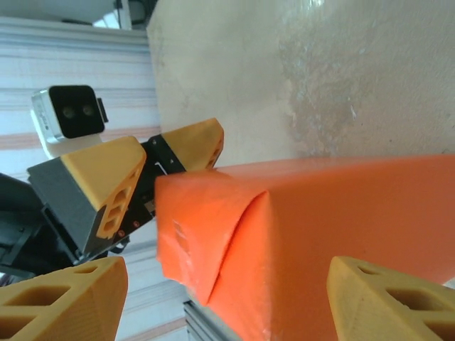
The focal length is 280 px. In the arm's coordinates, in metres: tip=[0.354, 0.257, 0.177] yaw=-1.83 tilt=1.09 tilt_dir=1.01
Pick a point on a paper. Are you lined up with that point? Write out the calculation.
Paper: pixel (334, 227)
Going straight down, the gripper lands at: (292, 250)
Offset right in the image ≈ 0.000 m
Offset up in the image ≈ 0.005 m
Image right, in the arm's axes = (cos(yaw), sin(yaw)) = (cos(-1.83), sin(-1.83)) = (-0.256, -0.967)
Image up, in the arm's axes = (-sin(yaw), cos(yaw)) = (0.967, -0.256)
Move = offset right * image right + offset up * image up = 0.000 * (-0.256, -0.967) + 0.005 * (0.967, -0.256) = (0.005, -0.001) m
New position = tip + move = (0.354, 0.257) + (0.005, -0.001) = (0.359, 0.256) m
Length of the move = sqrt(0.005^2 + (-0.001)^2) = 0.005 m
Lined up (within 0.02 m)? 0.005 < 0.02, so yes
